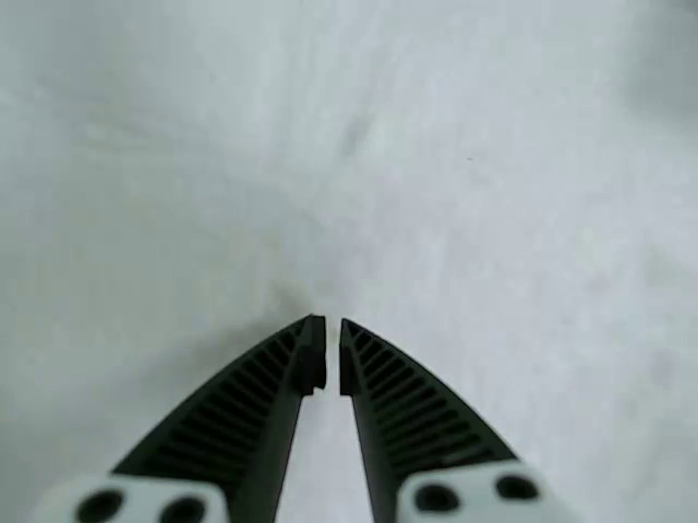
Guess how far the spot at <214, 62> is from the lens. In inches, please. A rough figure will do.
about 5 inches
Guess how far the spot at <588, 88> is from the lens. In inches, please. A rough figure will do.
about 5 inches
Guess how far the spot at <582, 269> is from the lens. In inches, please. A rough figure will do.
about 5 inches
